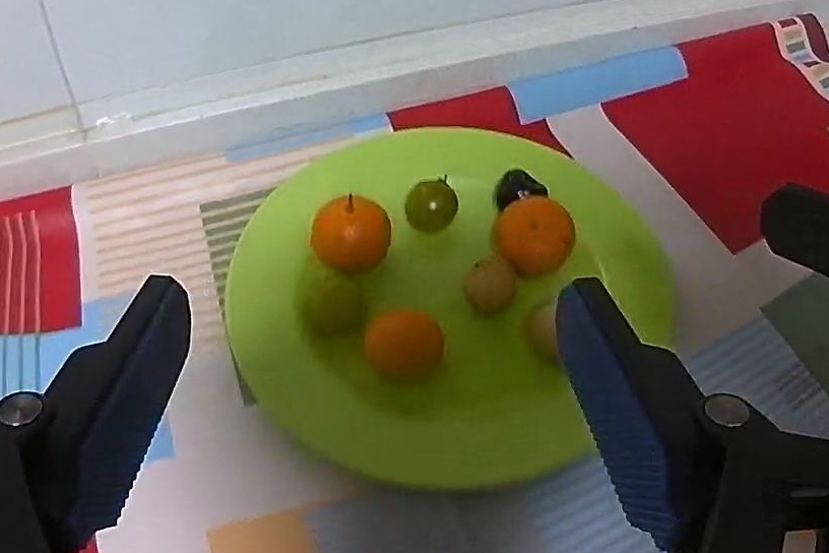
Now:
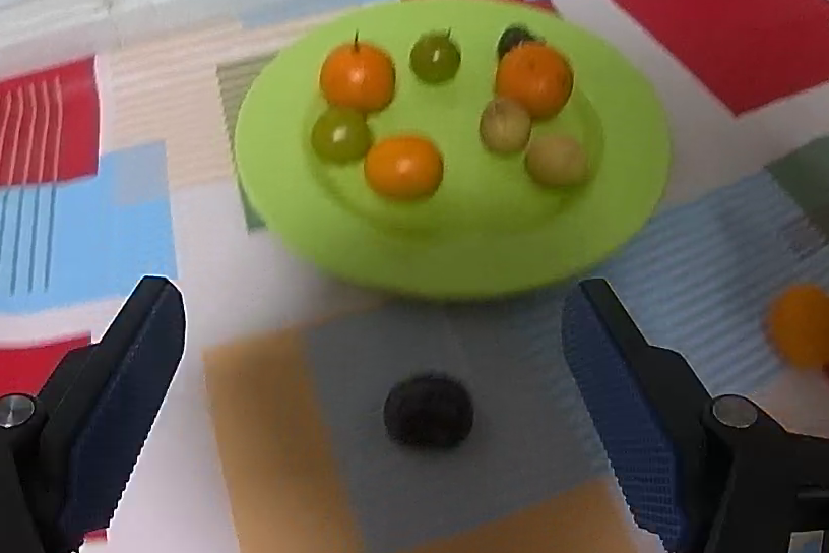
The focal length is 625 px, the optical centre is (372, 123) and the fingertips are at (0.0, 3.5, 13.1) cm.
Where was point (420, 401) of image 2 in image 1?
out of view
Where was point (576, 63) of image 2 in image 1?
[576, 213]
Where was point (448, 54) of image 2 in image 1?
[445, 203]
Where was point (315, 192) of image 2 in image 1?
[311, 363]
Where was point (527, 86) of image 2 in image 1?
[529, 248]
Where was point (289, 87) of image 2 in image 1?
[279, 238]
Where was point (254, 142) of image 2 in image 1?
[245, 303]
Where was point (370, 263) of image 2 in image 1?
[372, 447]
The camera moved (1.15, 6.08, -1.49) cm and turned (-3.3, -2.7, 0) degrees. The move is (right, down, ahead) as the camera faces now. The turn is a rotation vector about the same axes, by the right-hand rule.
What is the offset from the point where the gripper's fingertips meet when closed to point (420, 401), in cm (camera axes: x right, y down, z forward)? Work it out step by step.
Match in image 1: out of view, so can't triangulate
Depth ≈ 19.2 cm
Right of the camera ≈ 1.6 cm
Down from the camera ≈ 9.2 cm
From the fingertips = (right, down, depth) - fingertips = (1.6, 9.2, 19.2) - (0.0, 3.5, 13.1) = (1.6, 5.7, 6.1) cm
Between the fingers? no
